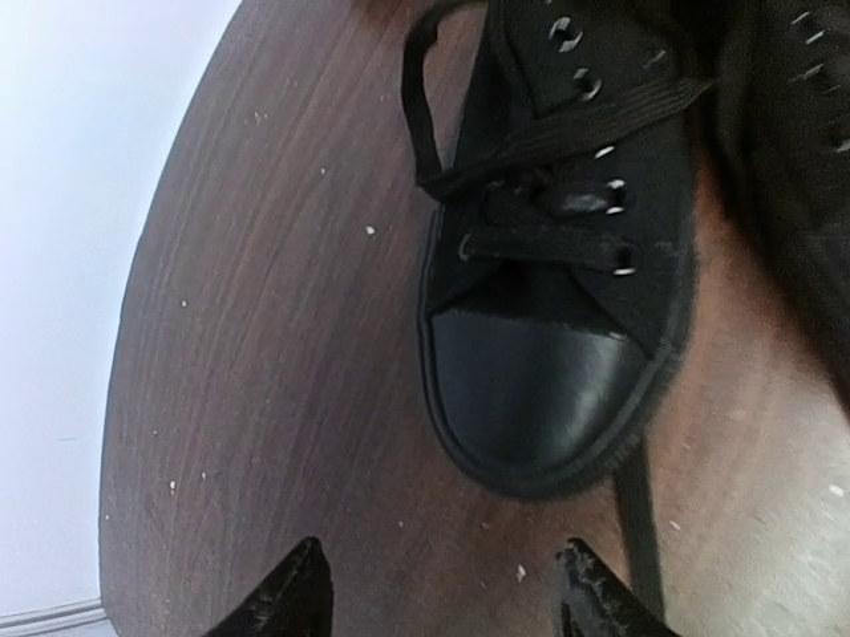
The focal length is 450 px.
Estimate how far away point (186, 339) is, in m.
0.285
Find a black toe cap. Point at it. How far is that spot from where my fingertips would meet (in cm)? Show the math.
Where the fingertips would meet: pixel (441, 563), depth ≈ 9.3 cm
Black toe cap: pixel (529, 392), depth ≈ 10.9 cm
Ahead = object depth - fingertip depth = 10.9 - 9.3 = 1.6 cm
Right of the fingertips ≈ 2.2 cm
Down from the fingertips ≈ -3.8 cm
Total distance = √(ahead² + right² + down²) = √(1.6² + 2.2² + (-3.8)²) = 4.7 cm
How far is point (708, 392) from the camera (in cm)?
12.5
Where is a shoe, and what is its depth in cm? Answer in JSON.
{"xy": [559, 278], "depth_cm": 10.8}
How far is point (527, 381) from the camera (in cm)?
10.9
